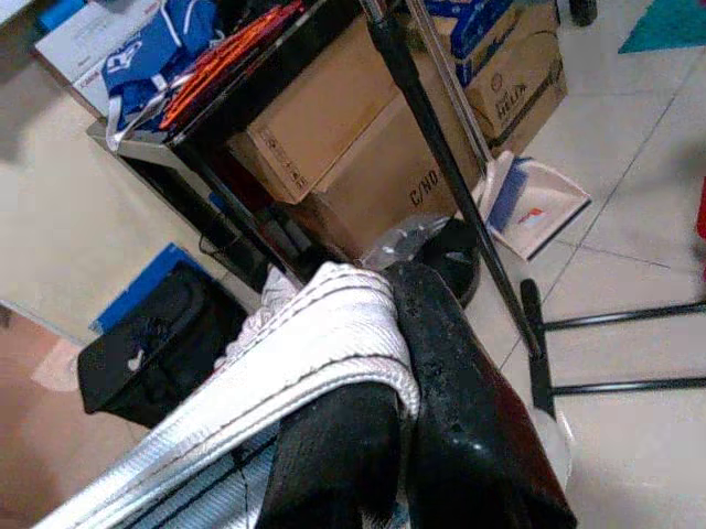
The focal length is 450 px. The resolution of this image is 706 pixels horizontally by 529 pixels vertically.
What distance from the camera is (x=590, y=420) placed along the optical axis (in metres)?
0.789

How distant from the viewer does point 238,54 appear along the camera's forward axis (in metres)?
0.826

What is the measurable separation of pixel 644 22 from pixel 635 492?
50.92 inches

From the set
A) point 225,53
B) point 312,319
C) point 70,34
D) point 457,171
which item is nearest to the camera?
point 312,319

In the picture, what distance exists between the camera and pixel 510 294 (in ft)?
2.463

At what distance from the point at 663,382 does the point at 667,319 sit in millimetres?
130

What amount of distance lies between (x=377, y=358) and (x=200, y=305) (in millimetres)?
1282

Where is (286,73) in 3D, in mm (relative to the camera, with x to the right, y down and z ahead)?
(-130, -363, 864)

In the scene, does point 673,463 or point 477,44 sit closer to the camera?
point 673,463

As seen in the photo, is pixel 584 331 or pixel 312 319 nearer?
pixel 312 319

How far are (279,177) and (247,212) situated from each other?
0.105m

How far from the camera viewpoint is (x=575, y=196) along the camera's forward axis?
1.085 m

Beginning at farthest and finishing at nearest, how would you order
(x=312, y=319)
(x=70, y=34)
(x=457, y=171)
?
(x=70, y=34) > (x=457, y=171) > (x=312, y=319)

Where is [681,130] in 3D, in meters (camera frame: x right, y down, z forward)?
(0.768, -0.304, 1.043)

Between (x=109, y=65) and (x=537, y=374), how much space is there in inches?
46.26

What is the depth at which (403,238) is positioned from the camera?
1.079m

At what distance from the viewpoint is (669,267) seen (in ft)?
2.881

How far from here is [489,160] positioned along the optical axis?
1.080 m

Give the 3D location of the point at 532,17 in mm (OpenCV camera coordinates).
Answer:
(468, -636, 1162)

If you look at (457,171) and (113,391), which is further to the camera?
(113,391)

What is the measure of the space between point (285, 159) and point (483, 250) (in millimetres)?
465

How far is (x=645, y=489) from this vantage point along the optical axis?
697mm

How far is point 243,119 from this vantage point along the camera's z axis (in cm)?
84.1
